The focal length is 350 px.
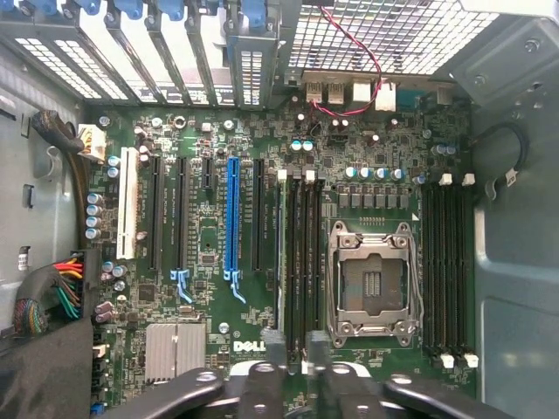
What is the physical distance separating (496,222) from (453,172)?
5.4cm

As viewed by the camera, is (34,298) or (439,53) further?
(439,53)

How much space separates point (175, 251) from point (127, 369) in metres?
0.099

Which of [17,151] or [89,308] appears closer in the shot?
[17,151]

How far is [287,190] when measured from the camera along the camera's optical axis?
0.280 meters

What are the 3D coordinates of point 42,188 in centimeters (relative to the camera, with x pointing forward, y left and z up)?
(22.6, 15.7, 1.7)

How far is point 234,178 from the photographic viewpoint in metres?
0.276

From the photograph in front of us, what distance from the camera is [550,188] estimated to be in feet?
0.738

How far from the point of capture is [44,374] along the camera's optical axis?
0.614 ft

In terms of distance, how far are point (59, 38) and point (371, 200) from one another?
23.5cm

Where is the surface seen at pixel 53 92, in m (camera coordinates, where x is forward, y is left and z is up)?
(0.235, 0.156, 0.083)

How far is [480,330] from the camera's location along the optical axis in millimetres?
285

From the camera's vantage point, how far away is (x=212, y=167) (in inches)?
10.78

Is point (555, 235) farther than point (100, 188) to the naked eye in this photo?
No

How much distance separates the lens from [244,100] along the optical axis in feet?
0.879

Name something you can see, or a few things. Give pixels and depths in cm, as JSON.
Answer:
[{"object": "processor socket", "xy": [375, 283], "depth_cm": 28.4}, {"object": "motherboard", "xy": [210, 236], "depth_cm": 27.8}]

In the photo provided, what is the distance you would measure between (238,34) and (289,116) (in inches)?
4.56

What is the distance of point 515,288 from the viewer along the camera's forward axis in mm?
251
